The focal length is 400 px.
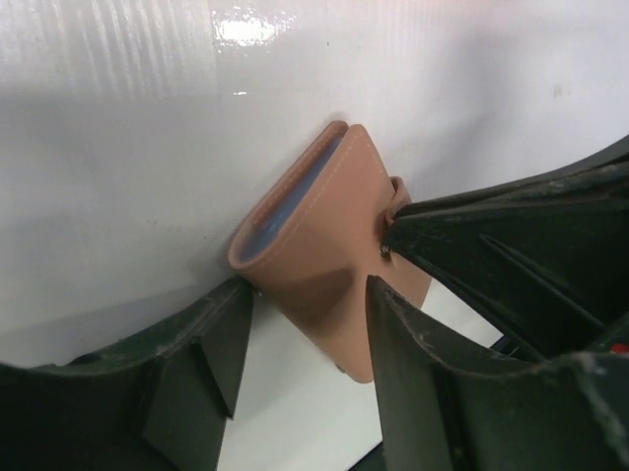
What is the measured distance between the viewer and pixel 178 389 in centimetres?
7.4

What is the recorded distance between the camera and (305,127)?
6.08 inches

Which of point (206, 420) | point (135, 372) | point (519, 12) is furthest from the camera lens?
point (519, 12)

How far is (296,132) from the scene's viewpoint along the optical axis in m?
0.15

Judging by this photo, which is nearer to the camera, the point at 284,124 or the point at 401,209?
the point at 284,124

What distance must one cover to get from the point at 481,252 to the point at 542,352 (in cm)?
4.1

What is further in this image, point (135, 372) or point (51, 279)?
point (51, 279)

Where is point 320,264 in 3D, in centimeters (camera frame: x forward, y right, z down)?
(14.9, 0.2, 1.1)

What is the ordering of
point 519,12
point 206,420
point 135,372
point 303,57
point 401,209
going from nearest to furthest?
1. point 135,372
2. point 206,420
3. point 303,57
4. point 401,209
5. point 519,12

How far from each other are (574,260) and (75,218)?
0.15 m

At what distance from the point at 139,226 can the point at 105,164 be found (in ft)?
0.07

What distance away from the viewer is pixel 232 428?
169 mm

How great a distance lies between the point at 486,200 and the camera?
0.15 meters

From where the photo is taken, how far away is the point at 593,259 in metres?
0.13

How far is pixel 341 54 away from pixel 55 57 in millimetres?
99

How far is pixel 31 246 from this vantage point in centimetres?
10.6

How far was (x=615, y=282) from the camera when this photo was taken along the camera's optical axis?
12.7 cm

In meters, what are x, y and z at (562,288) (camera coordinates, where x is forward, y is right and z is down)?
(0.133, 0.084, 0.018)

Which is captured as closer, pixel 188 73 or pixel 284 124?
pixel 188 73

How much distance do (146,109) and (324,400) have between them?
16.2 cm

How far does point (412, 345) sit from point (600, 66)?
389mm

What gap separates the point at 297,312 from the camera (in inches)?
5.95

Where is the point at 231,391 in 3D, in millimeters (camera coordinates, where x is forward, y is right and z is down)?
(116, -24, 46)
